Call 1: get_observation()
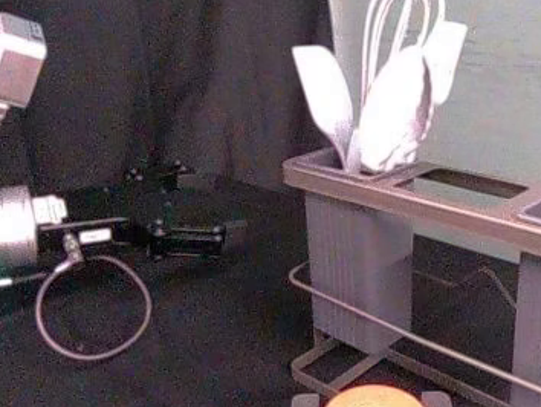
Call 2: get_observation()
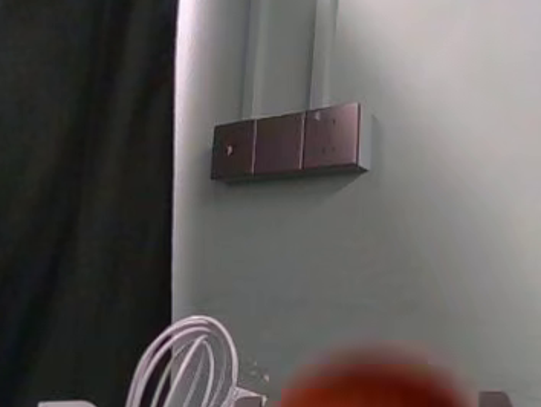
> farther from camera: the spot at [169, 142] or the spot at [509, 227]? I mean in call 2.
The spot at [169, 142].
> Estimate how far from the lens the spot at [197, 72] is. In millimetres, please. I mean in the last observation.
1022 mm.
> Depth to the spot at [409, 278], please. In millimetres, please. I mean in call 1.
387 mm.
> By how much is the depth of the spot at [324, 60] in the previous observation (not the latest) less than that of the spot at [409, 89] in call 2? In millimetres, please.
404 mm.
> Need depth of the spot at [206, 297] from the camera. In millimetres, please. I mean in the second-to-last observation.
556 mm.
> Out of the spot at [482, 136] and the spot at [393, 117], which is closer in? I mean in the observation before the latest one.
The spot at [393, 117].
